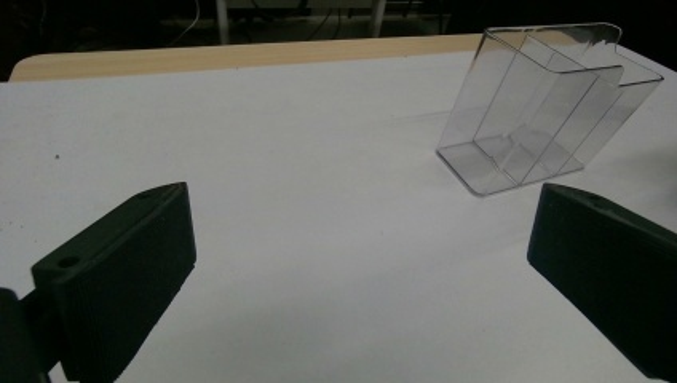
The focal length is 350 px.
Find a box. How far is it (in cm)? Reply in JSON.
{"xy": [542, 109], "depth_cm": 20.8}
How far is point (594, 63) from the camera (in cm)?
27.0
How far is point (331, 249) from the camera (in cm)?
21.5
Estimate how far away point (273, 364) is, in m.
0.166
